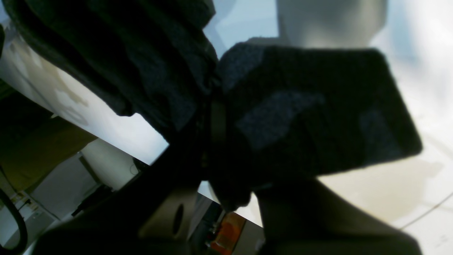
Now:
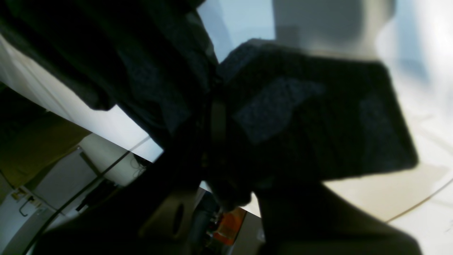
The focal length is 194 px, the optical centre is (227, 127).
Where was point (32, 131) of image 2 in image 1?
[38, 136]
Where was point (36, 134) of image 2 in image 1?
[42, 138]
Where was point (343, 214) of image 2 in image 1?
on the gripper
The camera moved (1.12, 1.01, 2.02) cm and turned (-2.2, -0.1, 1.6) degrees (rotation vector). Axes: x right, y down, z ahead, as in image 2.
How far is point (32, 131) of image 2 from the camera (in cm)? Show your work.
Same point in image 1: (38, 136)
Lens distortion: small
Corrected for the turn = (38, 136) rotated by (2.2, 0.1, -1.6) degrees = (39, 134)
Shift in x = 39 − 32 = 7 px, too small to triangulate
Estimated depth ≈ 86.3 cm
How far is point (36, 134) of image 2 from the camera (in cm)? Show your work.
Same point in image 1: (42, 138)
Lens distortion: small
Corrected for the turn = (42, 138) rotated by (2.2, 0.1, -1.6) degrees = (43, 136)
Shift in x = 43 − 36 = 7 px, too small to triangulate
Estimated depth ≈ 86.8 cm
